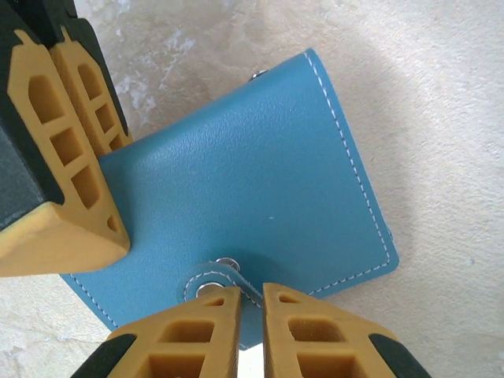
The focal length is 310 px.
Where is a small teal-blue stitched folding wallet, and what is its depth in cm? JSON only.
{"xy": [256, 180], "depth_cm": 8.9}
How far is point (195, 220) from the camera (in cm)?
9.4
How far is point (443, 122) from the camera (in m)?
0.11
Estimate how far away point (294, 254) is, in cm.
9.7
